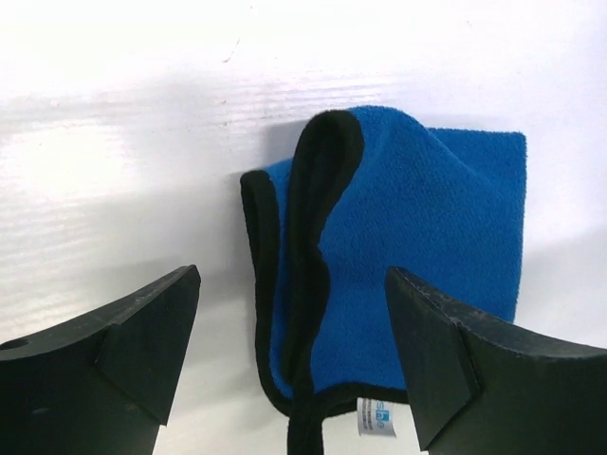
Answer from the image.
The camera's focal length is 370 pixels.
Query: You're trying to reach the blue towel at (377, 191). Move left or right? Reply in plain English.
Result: Right!
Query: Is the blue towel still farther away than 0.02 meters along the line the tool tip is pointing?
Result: yes
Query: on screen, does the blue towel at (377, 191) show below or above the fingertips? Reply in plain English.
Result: In the shot, the blue towel at (377, 191) is above the fingertips.
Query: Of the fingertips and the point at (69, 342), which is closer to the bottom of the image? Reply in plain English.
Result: The point at (69, 342) is nearer the bottom of the image than the fingertips.
